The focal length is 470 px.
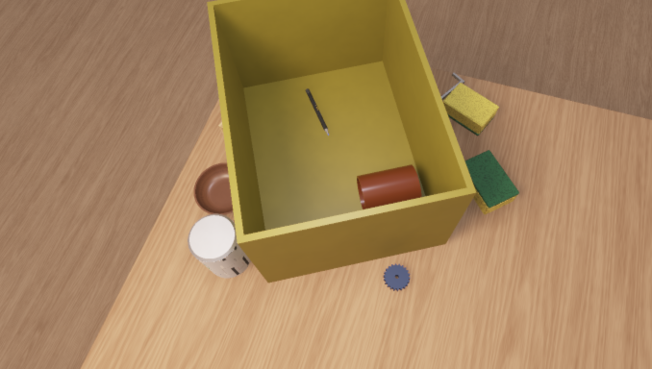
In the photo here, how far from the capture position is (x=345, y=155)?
855mm

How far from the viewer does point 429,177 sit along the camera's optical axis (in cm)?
75.9

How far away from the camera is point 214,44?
699mm

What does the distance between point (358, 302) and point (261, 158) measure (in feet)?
1.023

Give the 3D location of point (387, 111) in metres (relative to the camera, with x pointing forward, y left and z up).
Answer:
(0.888, -0.116, 0.138)

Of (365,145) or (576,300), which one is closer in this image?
(576,300)

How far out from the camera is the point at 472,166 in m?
0.794

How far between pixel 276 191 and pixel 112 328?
1.111ft

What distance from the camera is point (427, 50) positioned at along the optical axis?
2008mm

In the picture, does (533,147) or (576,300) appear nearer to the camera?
(576,300)

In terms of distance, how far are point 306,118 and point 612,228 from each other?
565mm

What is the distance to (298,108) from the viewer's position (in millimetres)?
903

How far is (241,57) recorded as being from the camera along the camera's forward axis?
849 mm

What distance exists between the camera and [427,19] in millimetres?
2078

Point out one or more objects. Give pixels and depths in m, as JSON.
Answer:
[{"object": "gear", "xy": [394, 282], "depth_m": 0.750}, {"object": "can", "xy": [217, 246], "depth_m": 0.686}, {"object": "sponge", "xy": [469, 109], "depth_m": 0.842}, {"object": "mug", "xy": [388, 186], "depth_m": 0.729}]

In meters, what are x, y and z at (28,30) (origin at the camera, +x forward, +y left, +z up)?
(2.180, 1.361, 0.707)

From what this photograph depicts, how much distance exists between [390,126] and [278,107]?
21.9cm

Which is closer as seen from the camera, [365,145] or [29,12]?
[365,145]
